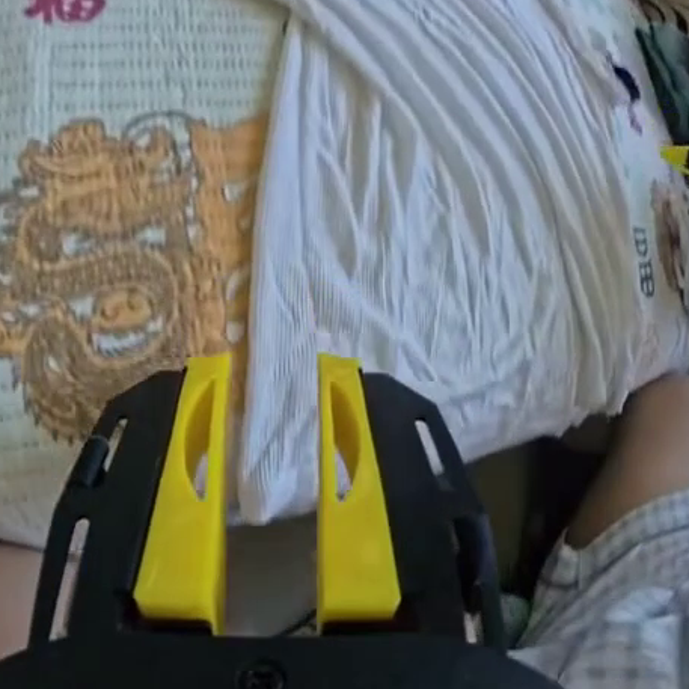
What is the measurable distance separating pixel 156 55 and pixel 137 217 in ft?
0.292

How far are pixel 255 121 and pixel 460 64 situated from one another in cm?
17.8

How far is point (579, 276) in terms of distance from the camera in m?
0.325

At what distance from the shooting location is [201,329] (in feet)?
0.573

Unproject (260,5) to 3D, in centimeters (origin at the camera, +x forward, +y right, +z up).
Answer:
(19.3, -4.0, 19.4)

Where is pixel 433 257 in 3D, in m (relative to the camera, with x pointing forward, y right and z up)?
(0.243, 0.052, 0.050)

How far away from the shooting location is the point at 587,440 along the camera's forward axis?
1.607ft

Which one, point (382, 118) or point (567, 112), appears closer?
point (382, 118)

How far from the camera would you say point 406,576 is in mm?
66

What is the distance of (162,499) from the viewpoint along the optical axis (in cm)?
7.2

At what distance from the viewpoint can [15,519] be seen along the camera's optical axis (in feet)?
0.437

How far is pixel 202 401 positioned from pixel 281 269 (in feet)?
0.352

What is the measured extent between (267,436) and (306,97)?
0.176 metres

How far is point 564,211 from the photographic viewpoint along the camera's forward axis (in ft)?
1.047

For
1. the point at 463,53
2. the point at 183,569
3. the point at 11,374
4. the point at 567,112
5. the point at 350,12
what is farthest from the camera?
the point at 567,112

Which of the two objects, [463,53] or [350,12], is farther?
[463,53]

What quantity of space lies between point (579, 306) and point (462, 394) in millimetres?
154

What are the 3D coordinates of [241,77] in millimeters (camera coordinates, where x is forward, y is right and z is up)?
(188, -48, 137)

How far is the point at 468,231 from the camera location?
0.259 meters

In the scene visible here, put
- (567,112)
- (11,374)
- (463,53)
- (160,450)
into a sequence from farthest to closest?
(567,112)
(463,53)
(11,374)
(160,450)

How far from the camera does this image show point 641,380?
430 millimetres

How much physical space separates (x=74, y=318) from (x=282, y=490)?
0.404ft
